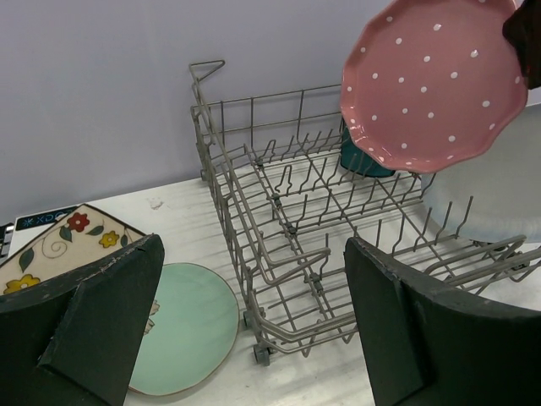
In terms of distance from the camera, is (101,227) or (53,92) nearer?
(53,92)

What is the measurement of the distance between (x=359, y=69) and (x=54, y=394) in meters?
0.43

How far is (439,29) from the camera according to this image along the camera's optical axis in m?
0.34

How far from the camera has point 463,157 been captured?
0.34 meters

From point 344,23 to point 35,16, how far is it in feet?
1.61

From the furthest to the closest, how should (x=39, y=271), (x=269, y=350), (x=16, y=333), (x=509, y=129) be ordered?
1. (x=39, y=271)
2. (x=509, y=129)
3. (x=269, y=350)
4. (x=16, y=333)

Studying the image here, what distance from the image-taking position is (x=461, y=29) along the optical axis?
0.33 metres

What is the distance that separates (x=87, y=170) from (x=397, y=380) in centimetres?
66.7

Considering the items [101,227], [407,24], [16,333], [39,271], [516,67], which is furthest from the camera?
[101,227]

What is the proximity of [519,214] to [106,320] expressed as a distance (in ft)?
1.94

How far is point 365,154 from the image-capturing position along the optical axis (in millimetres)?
667

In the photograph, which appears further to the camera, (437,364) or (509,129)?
(509,129)

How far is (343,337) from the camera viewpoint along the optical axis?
48.8 centimetres

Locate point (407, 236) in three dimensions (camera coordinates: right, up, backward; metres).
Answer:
(0.267, -0.056, -0.616)

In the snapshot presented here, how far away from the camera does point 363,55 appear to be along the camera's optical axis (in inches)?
15.84

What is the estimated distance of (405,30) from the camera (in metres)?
0.37

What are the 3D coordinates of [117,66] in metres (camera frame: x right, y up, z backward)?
(-0.233, 0.222, -0.522)

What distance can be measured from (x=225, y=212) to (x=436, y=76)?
12.02 inches

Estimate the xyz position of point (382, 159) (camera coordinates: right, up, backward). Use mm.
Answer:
(141, 55, -393)

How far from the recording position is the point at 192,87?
588mm

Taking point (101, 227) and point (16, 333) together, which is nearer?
point (16, 333)

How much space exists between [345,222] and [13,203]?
63.2 cm

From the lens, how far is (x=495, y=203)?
528mm
